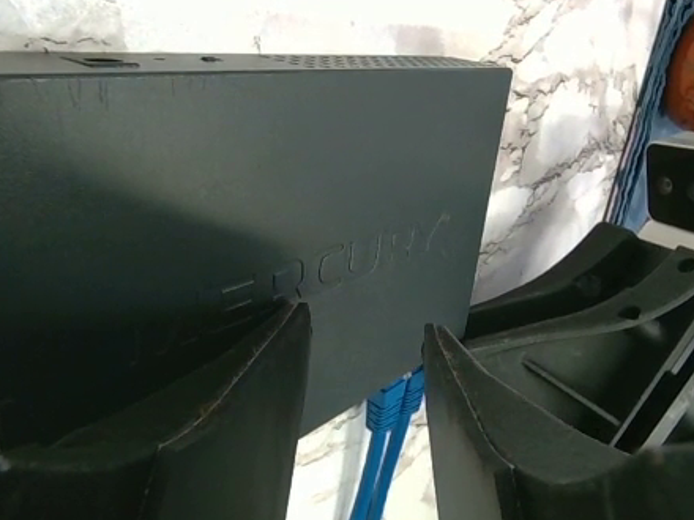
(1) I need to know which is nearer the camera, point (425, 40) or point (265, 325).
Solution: point (265, 325)
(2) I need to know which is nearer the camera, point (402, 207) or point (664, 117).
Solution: point (402, 207)
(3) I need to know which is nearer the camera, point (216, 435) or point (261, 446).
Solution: point (216, 435)
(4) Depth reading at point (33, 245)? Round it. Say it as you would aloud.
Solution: ten centimetres
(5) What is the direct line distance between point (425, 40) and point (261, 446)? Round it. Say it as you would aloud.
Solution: fourteen centimetres
